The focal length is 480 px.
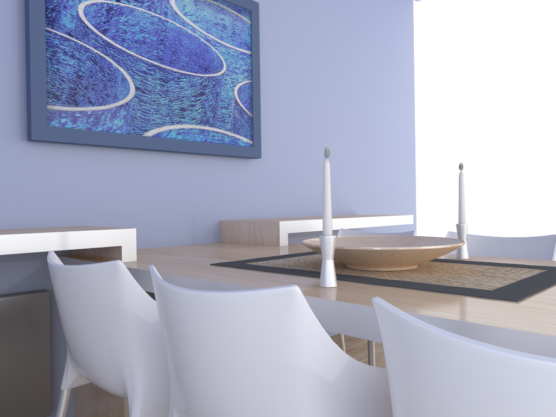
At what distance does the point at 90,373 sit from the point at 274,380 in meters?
0.73

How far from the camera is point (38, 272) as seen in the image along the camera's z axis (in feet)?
6.53

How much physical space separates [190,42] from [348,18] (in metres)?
1.54

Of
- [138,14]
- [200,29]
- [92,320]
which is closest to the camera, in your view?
[92,320]

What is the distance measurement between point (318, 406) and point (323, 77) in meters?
2.83

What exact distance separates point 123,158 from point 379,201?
85.7 inches

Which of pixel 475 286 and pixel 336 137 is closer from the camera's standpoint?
pixel 475 286

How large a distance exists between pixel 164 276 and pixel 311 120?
2028 mm

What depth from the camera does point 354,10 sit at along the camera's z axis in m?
3.59

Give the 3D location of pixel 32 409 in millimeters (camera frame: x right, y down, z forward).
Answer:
(-966, 789, 1894)

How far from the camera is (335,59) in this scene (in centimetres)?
342

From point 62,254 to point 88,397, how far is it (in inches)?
23.8

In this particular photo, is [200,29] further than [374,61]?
No

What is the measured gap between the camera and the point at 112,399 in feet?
6.01

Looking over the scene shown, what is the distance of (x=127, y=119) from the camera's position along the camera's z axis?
220 centimetres

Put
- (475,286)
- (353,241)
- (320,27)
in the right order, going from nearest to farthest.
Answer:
(475,286) → (353,241) → (320,27)

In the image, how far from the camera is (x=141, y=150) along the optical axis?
7.64ft

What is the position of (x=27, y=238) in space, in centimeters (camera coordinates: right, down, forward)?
(-80, 9, 153)

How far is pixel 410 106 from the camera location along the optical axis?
164 inches

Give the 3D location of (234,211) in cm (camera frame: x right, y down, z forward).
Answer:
(-25, 2, 274)

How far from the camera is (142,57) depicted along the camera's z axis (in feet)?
7.42

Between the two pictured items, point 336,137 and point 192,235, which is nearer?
point 192,235

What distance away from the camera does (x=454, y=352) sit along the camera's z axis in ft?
1.69
